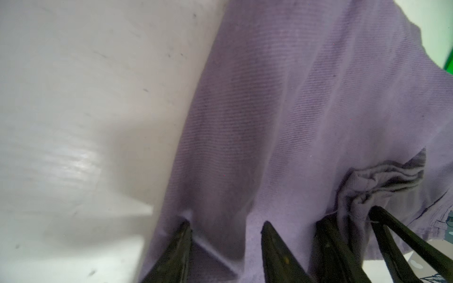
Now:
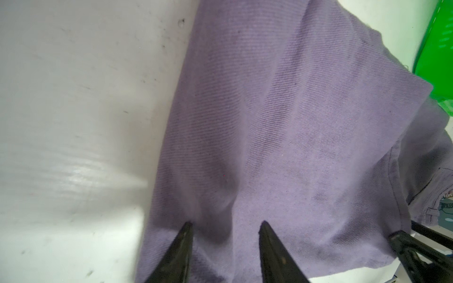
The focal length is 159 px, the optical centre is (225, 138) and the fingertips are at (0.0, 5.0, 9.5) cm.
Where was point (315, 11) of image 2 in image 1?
out of view
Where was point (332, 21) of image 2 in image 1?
[380, 7]
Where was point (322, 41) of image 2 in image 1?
[367, 30]
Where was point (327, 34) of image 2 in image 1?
[373, 22]
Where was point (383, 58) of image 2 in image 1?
[424, 56]
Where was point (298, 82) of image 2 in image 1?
[336, 74]
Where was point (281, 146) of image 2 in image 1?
[310, 146]
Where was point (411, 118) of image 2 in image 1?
[444, 126]
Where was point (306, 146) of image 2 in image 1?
[333, 148]
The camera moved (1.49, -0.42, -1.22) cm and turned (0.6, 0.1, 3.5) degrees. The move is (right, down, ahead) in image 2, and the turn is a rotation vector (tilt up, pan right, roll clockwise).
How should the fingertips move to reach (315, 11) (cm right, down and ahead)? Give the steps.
Match in image 1: out of view, so can't triangulate
Depth ≈ 9.6 cm
Right of the camera ≈ 5.4 cm
Down from the camera ≈ -7.2 cm
From the fingertips = (right, down, depth) - fingertips = (5.4, -7.2, 9.6) - (0.0, 5.0, 9.5) = (5.4, -12.2, 0.1) cm
Between the fingers? no
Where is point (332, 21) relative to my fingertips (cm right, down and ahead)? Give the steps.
Match in image 1: (380, 7)
Lens distortion: small
With the camera's turn undone = (380, 7) rotated by (-0.6, -0.1, -3.5) degrees = (370, 1)
Disparity in x = 370 - 332 = 38 px
Pixels from centre = 370 - 225 = 145 px
Depth = (focal length · move right - pixels from centre · move ahead) / disparity = (159 · 1.49 - 145 · (-1.22)) / 38 = (236.91 - (-176.9)) / 38 = 413.81 / 38 = 10.9 cm
Right of the camera ≈ 7.4 cm
Down from the camera ≈ -7.5 cm
From the fingertips = (right, down, depth) - fingertips = (7.4, -7.5, 10.9) - (0.0, 5.0, 9.5) = (7.4, -12.5, 1.4) cm
Between the fingers? no
